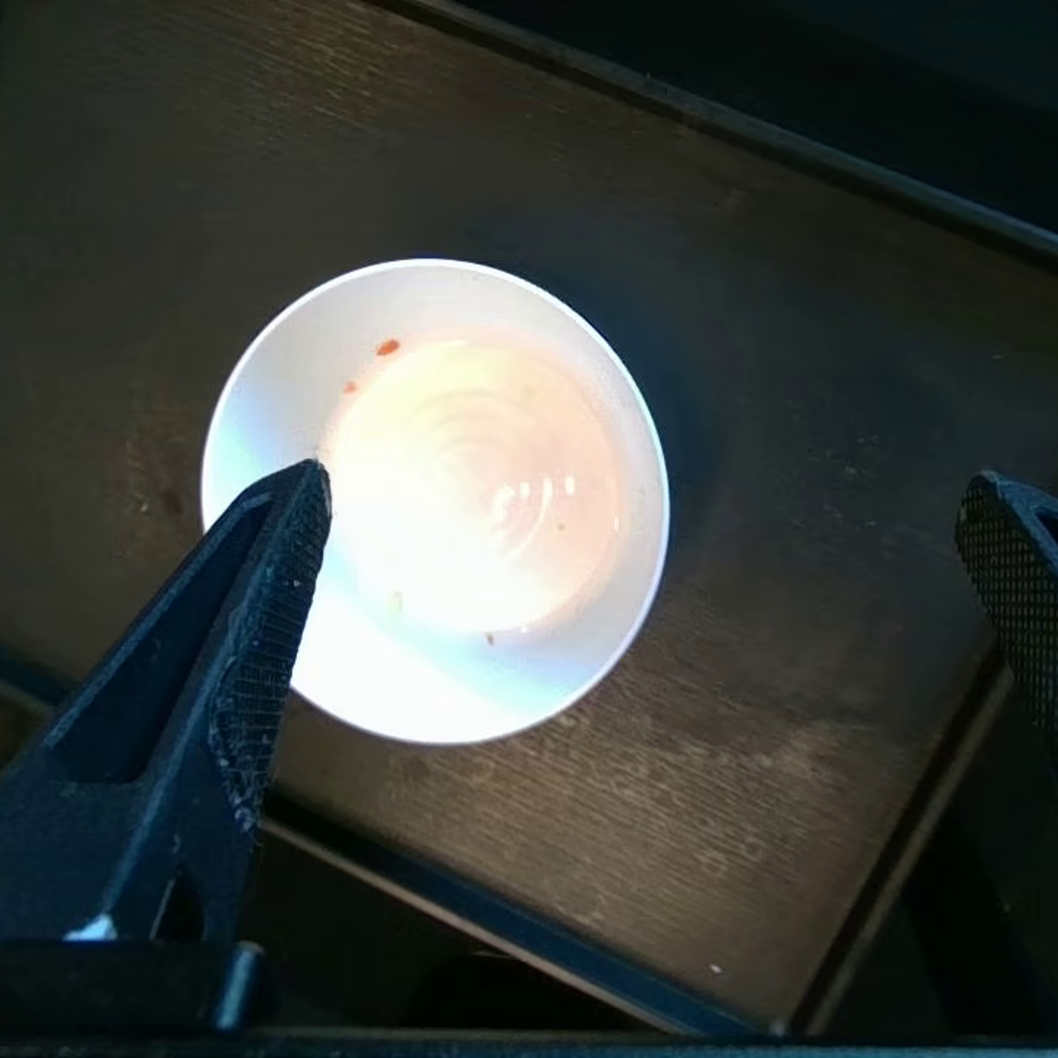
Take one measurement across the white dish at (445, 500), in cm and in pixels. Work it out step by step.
Actual size ≈ 13.0 cm
Opposite edges: (329, 281), (557, 712)
Size in pixels = √((557 - 329)² + (712 - 281)²) = 488 px
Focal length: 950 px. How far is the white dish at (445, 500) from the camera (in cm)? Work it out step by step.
Distance = focal length · actual size / size in pixels = 950 · 13.0 / 488 = 25.3 cm
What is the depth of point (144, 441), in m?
0.305
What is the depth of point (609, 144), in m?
0.264
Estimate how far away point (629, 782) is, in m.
0.288
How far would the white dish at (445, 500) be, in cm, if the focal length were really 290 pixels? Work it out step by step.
Distance = focal length · actual size / size in pixels = 290 · 13.0 / 488 = 7.7 cm
